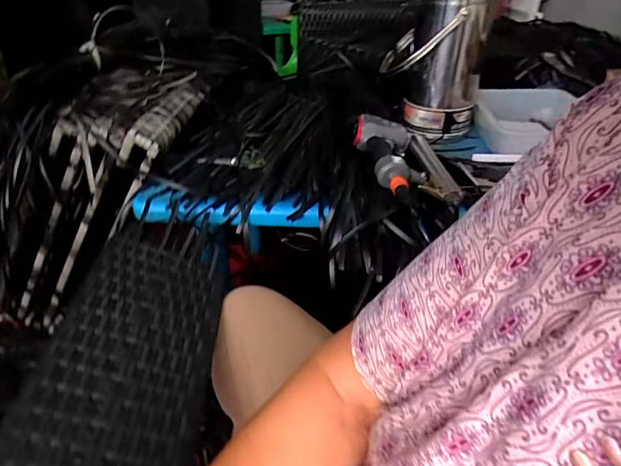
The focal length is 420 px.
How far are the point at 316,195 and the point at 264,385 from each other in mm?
331

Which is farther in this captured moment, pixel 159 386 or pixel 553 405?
pixel 159 386

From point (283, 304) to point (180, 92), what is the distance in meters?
0.566

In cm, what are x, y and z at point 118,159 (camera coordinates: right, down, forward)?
(-35.4, -13.5, 74.0)

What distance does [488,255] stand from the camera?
23.5 centimetres

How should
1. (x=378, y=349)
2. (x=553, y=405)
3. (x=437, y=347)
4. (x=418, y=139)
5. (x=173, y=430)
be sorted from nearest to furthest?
(x=553, y=405), (x=437, y=347), (x=378, y=349), (x=173, y=430), (x=418, y=139)

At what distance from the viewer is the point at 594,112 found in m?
0.206

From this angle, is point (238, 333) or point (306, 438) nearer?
point (306, 438)

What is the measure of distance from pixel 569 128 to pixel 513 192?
39 mm

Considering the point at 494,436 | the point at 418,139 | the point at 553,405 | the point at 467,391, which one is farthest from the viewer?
the point at 418,139

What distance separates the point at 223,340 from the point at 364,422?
12.15 inches

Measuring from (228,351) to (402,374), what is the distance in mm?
352

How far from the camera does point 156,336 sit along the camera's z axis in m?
0.518

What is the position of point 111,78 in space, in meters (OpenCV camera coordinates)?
(-0.459, -0.357, 0.918)

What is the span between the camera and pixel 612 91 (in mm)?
207

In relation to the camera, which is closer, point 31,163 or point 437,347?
point 437,347

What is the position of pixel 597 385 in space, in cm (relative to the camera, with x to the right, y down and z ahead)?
(10.5, 5.6, 17.1)

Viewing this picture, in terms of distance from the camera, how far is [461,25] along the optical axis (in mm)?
826

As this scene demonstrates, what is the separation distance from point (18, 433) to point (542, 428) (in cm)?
41.2

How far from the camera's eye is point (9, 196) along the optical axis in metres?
0.723

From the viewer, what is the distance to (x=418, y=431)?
25.7 cm

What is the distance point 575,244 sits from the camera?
19.5cm

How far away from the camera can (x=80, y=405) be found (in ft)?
1.348
